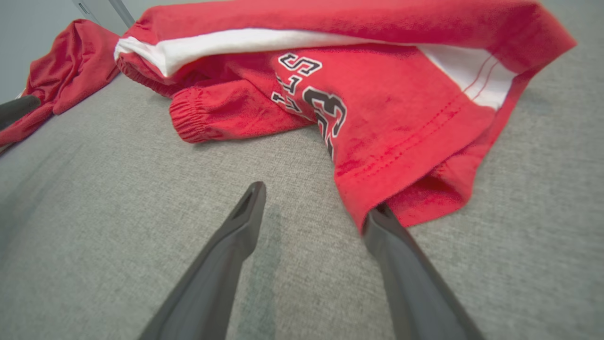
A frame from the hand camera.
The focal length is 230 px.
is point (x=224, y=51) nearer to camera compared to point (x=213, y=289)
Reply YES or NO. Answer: NO
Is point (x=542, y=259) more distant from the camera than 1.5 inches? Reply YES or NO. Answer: YES
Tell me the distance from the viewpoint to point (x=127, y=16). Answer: Maybe 35.2 inches.
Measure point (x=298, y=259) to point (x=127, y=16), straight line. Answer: roughly 48.7 inches
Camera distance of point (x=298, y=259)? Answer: Its depth is about 3.8 inches.
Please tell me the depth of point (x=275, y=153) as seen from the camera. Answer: About 5.4 inches from the camera.
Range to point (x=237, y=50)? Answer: It's about 5.1 inches away.
